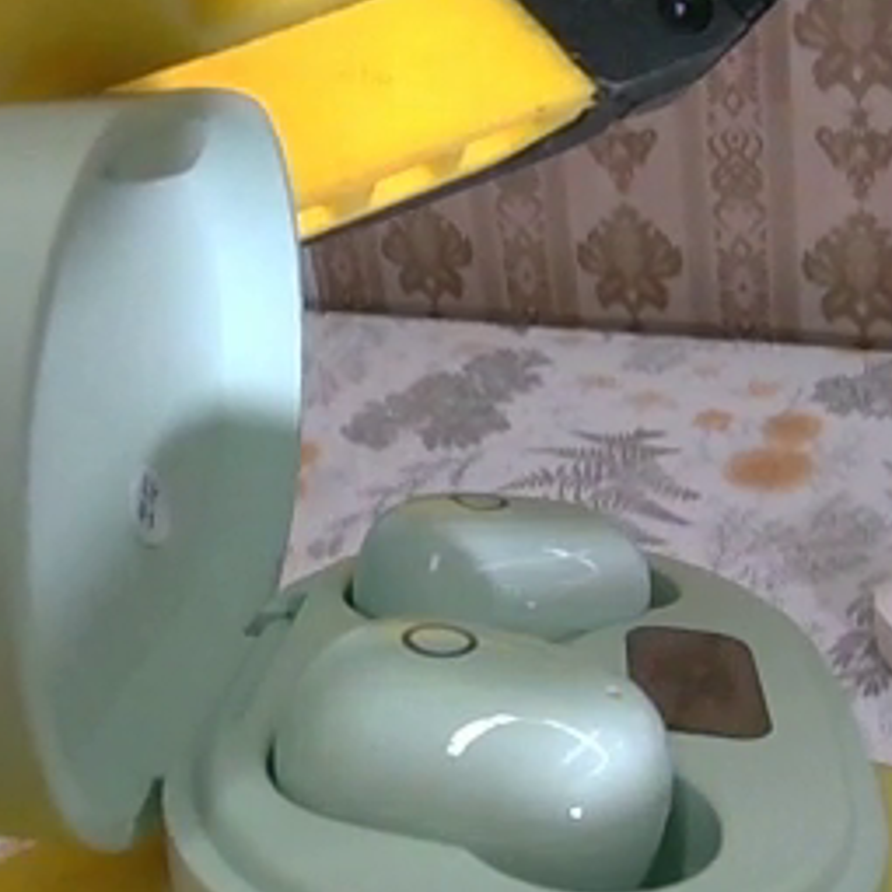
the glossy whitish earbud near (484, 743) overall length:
2 cm
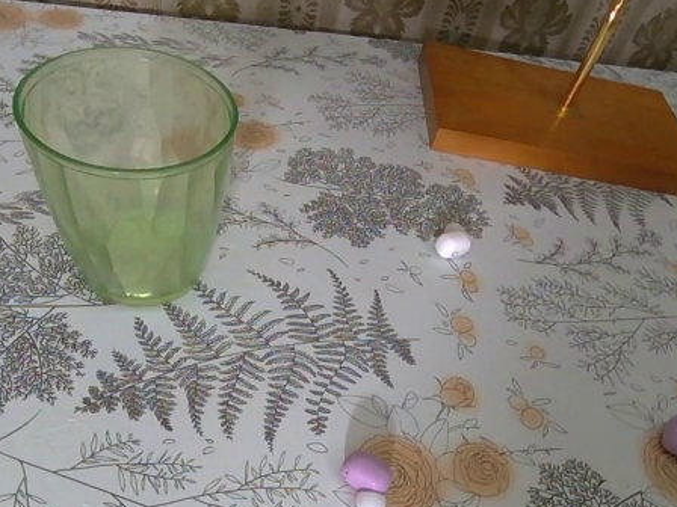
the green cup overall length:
11 cm
